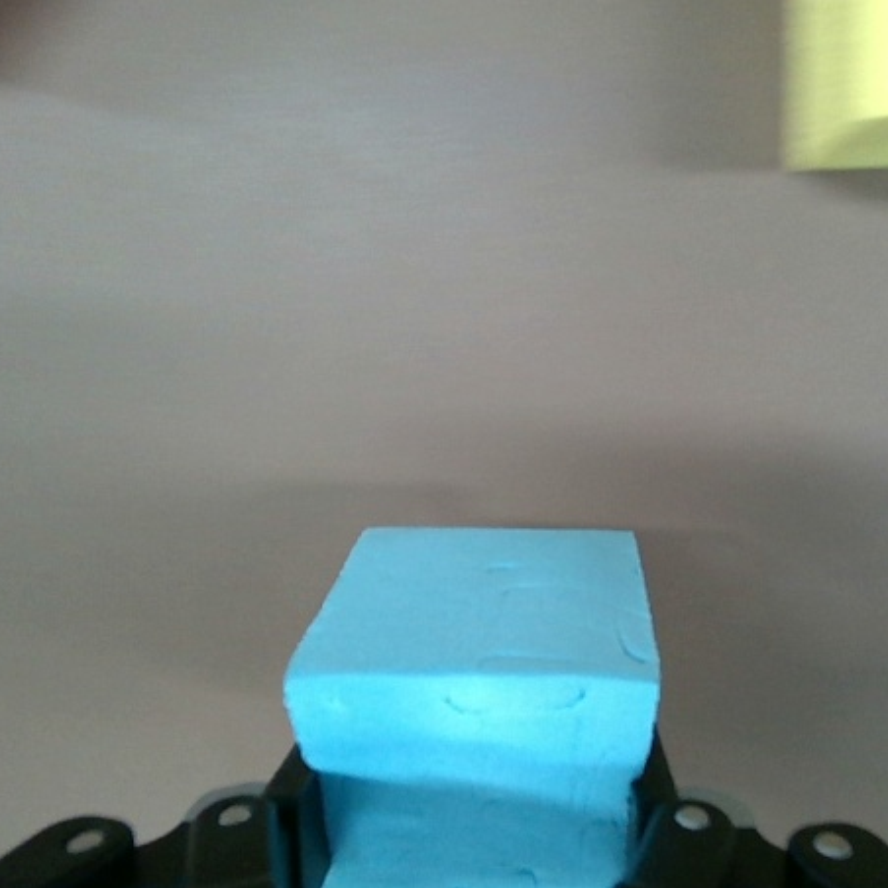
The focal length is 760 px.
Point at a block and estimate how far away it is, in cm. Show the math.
Location: (476, 672)
Opposite edges: (295, 733), (651, 733)
Apparent span = 651 - 295 = 356 px
Physical span ≈ 5.8 cm
Depth = focal length × physical span / apparent span = 760 × 5.8 / 356 = 12.4 cm
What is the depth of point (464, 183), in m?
0.23
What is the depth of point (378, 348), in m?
0.24
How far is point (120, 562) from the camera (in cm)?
26.0
